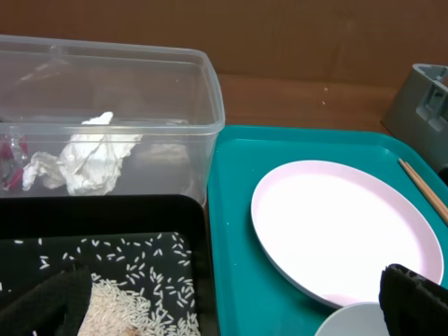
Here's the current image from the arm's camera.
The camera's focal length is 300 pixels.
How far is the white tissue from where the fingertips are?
around 210 mm
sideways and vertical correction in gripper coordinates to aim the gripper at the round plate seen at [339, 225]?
108 mm to the right, 123 mm down
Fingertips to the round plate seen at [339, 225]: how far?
around 252 mm
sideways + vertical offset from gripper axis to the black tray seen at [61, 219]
149 mm to the left, 79 mm down
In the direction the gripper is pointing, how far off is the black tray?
around 139 mm
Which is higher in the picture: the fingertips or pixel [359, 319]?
the fingertips
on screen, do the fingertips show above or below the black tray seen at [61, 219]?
below
